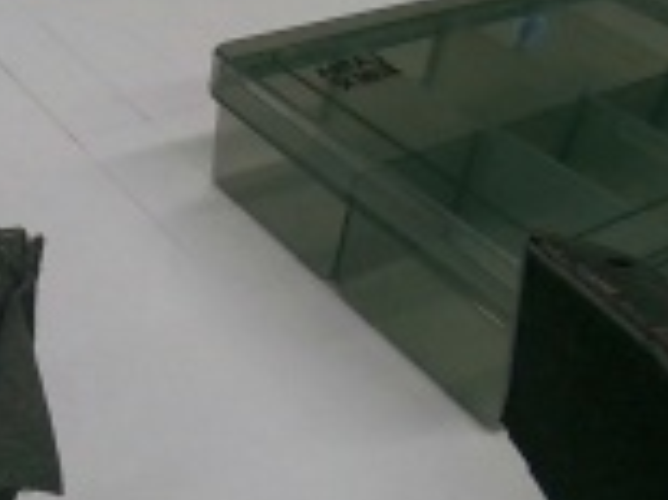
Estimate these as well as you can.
3D distance between point (165, 325) and point (290, 161) (mm) = 61
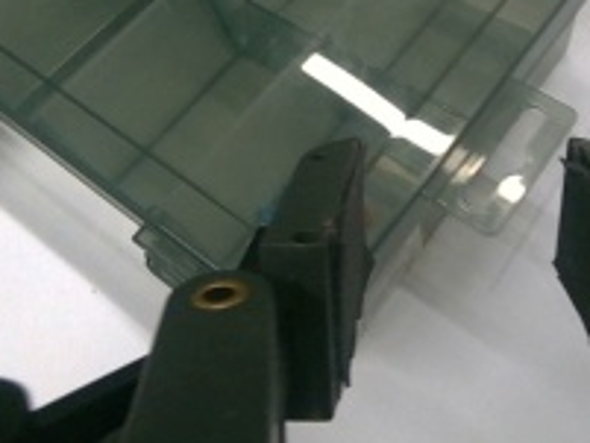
3D distance between point (48, 315) and point (303, 7) (mm) = 130
